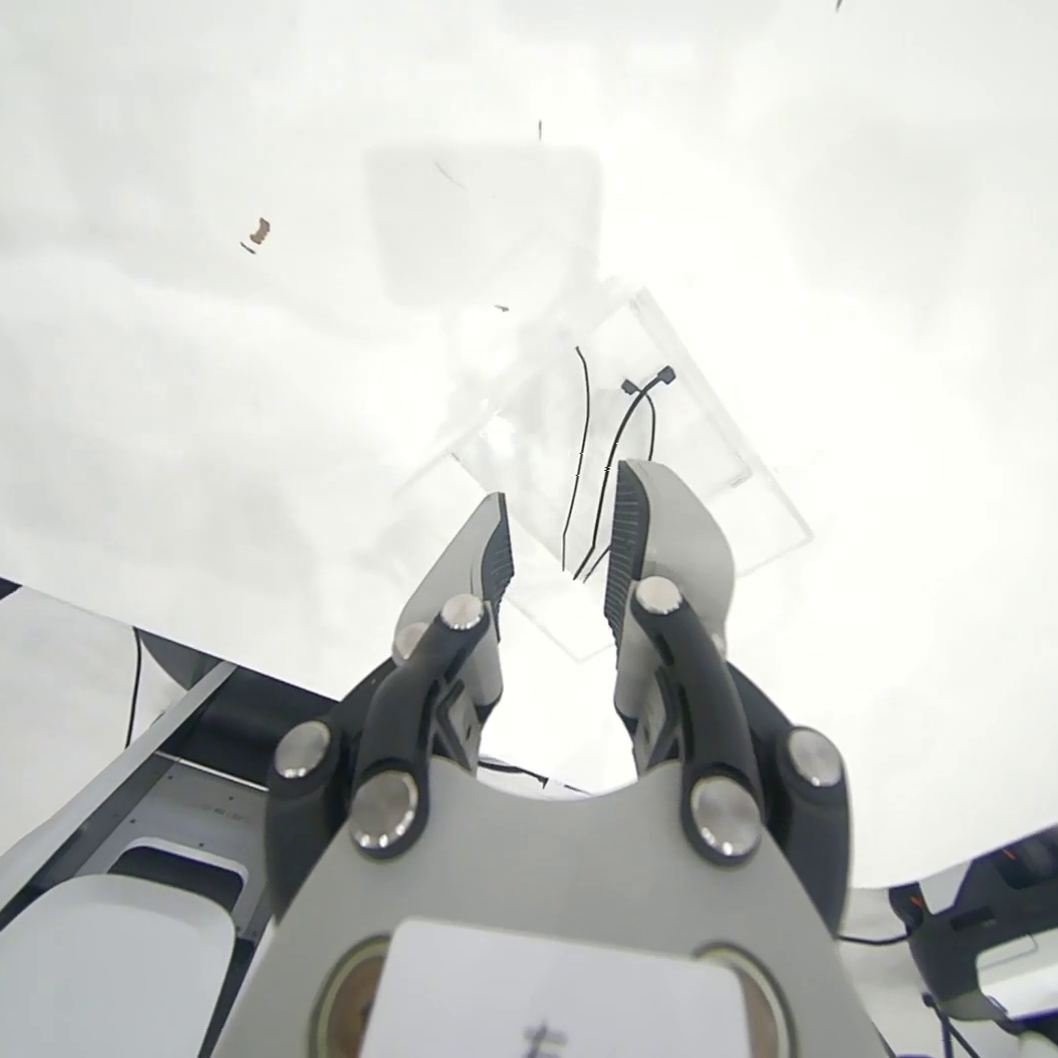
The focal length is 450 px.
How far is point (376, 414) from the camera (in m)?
0.164
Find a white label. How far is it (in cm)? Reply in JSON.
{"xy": [460, 990], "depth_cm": 4.5}
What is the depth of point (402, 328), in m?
0.148
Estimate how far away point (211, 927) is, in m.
0.337
